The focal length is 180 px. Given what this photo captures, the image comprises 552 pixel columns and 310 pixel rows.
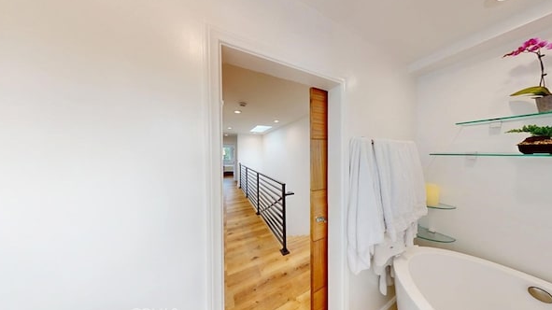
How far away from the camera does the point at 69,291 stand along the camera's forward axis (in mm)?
561

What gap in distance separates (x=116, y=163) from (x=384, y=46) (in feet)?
6.27

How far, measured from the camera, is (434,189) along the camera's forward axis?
5.30 feet

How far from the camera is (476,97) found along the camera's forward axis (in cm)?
149

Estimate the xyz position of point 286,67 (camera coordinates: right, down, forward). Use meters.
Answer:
(0.05, -0.50, 1.01)

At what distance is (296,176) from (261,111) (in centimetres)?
159

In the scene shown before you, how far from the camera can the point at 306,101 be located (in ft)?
8.48

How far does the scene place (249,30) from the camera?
0.89 m

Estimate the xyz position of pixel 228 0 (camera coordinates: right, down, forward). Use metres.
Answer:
(-0.23, -0.74, 0.83)

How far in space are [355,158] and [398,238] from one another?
74 cm

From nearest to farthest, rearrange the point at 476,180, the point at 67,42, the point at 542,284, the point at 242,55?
the point at 67,42
the point at 242,55
the point at 542,284
the point at 476,180

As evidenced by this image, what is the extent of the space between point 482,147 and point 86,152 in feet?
8.12

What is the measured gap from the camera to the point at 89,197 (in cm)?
58

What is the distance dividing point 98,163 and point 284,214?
2.30 metres

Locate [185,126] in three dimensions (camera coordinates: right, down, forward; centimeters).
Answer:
(-38, -12, 72)

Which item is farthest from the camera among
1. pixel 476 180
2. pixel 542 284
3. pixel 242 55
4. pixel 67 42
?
pixel 476 180

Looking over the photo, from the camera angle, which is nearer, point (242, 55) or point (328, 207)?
point (242, 55)

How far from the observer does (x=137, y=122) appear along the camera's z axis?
2.10ft

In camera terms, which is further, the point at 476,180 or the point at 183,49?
the point at 476,180

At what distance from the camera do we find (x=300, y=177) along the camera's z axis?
3693mm

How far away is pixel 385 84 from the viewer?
60.1 inches

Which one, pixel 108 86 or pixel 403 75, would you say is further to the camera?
pixel 403 75

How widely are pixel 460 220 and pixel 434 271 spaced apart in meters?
0.53
